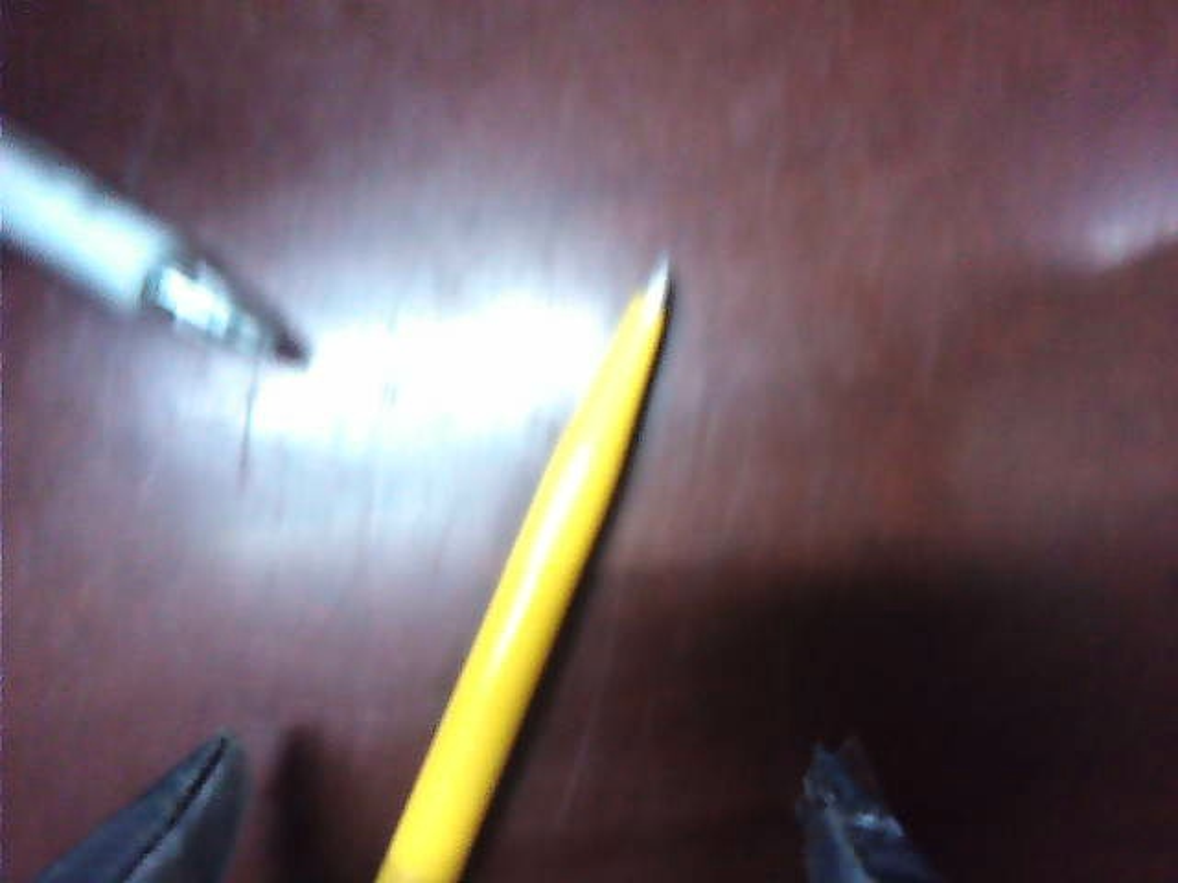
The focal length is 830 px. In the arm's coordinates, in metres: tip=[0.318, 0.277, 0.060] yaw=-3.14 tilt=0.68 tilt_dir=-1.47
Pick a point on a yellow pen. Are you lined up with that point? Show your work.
Yellow pen: at (534, 589)
Spot straight below the gripper: (540, 738)
Error right in the image ≈ 0.000 m
Error up in the image ≈ 0.019 m
Image right, in the arm's axes = (cos(yaw), sin(yaw)) = (cos(-3.14), sin(-3.14)) = (-1.000, -0.002)
Image up, in the arm's axes = (-sin(yaw), cos(yaw)) = (0.002, -1.000)
Move = error right × image right + error up × image up = 0.000 × (-1.000, -0.002) + 0.019 × (0.002, -1.000) = (0.000, -0.019) m
New position = tip + move = (0.318, 0.277) + (0.000, -0.019) = (0.318, 0.258) m
Length of the move = √(0.000² + (-0.019)²) = 0.019 m
Lined up (within 0.02 m)? 0.019 < 0.02, so yes
